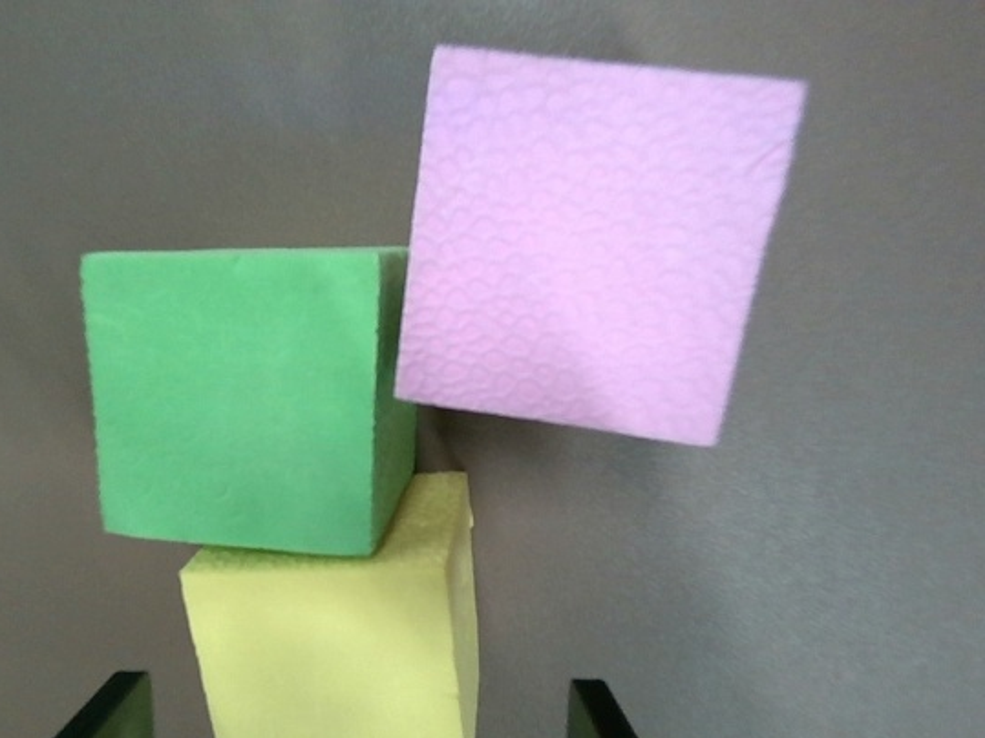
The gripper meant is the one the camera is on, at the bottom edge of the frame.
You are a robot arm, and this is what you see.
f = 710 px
Image vertical correction to aim the jaws at the yellow block at x=337, y=667 = Up
the pink block at x=593, y=247 horizontal side vs hand = Right
in-hand camera vertical offset from the gripper's centerline to the pink block at x=593, y=247 = Up by 100 millimeters
Gripper-view vertical move to the green block at x=245, y=402 = Up
the pink block at x=593, y=247 depth estimate = 122 millimeters
